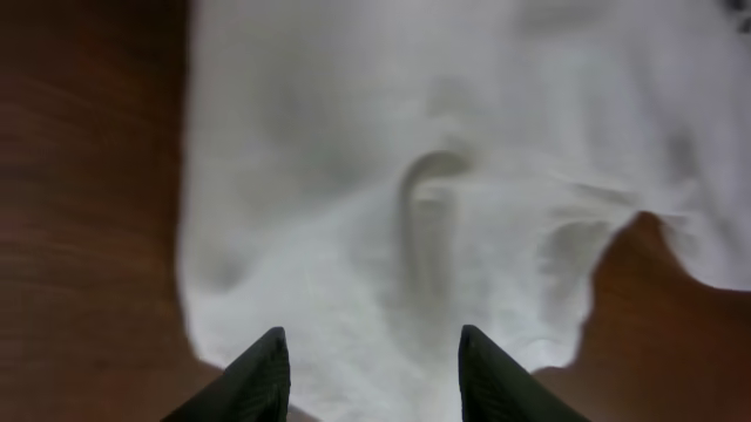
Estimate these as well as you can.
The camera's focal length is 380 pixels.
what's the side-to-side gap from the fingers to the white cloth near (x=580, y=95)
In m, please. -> right by 0.076
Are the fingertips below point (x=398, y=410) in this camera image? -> no
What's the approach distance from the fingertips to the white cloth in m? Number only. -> 0.075
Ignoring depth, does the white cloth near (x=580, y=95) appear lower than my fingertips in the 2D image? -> no
